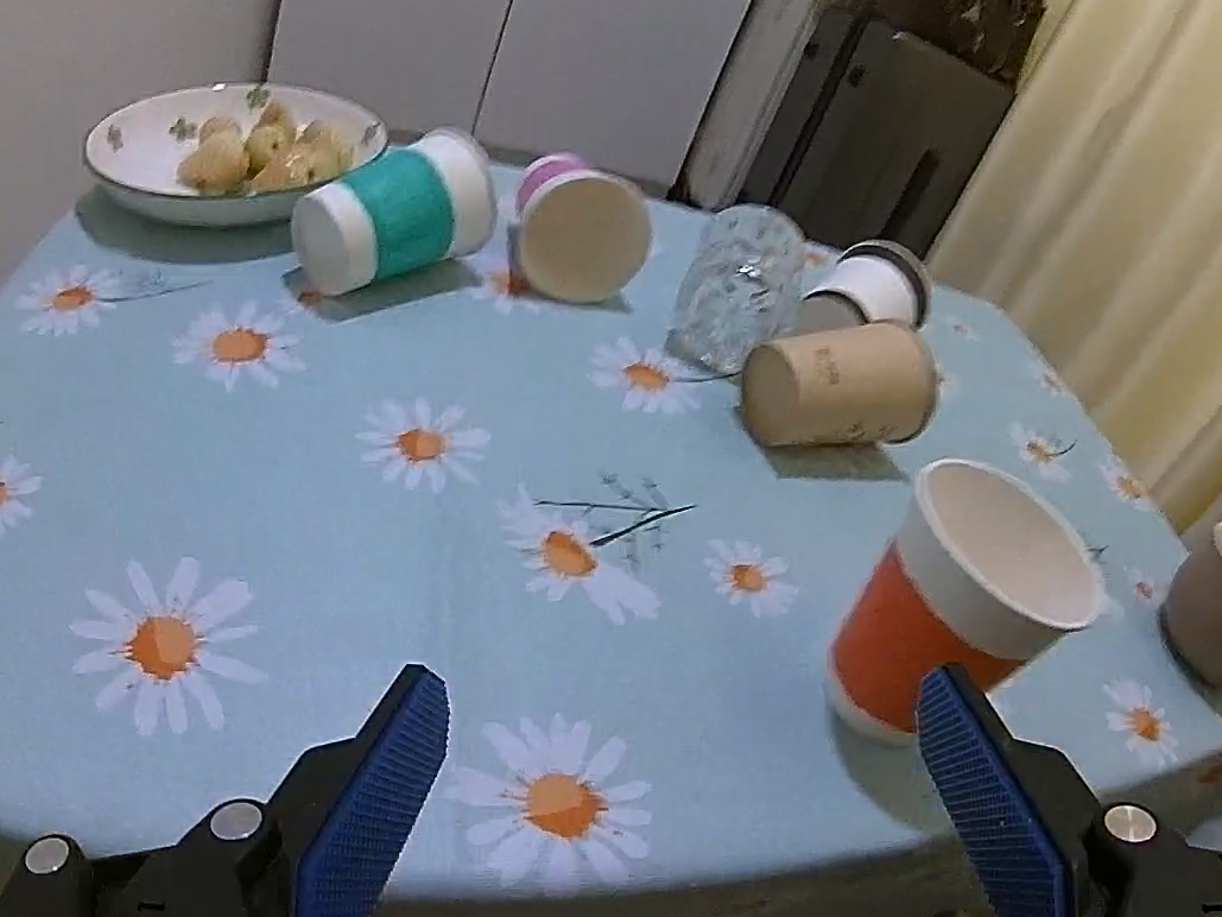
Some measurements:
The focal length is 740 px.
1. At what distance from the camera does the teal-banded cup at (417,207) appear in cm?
32.3 cm
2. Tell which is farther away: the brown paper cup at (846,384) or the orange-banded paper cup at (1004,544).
the brown paper cup
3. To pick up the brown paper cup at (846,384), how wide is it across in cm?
5.7 cm
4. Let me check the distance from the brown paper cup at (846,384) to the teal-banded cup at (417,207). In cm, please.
22.7 cm
